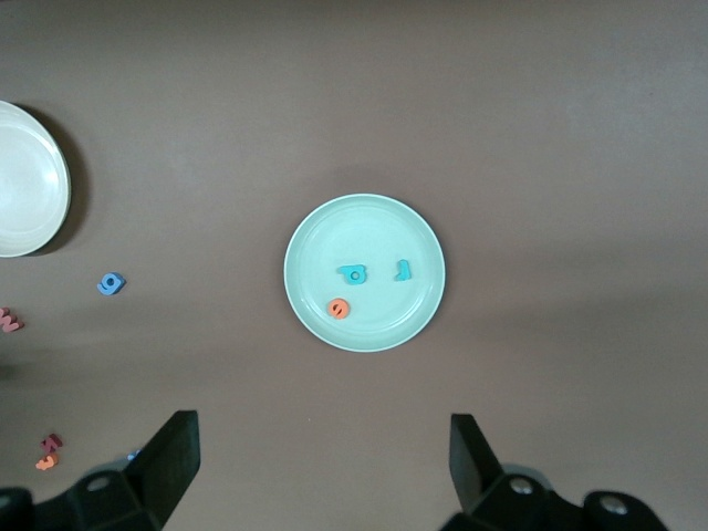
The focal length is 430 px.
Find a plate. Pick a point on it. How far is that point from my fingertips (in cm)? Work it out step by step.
Where the fingertips would meet: pixel (328, 423), depth ≈ 16.4 cm
Plate: pixel (365, 251), depth ≈ 54.3 cm
Forward = object depth - fingertip depth = 54.3 - 16.4 = 37.9 cm
Right of the fingertips ≈ 2.2 cm
Down from the fingertips ≈ -7.9 cm
Total distance = √(forward² + right² + down²) = √(37.9² + 2.2² + (-7.9)²) = 38.8 cm
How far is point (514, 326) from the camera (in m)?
0.551
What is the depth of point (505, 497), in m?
0.100
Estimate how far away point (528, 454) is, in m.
0.582
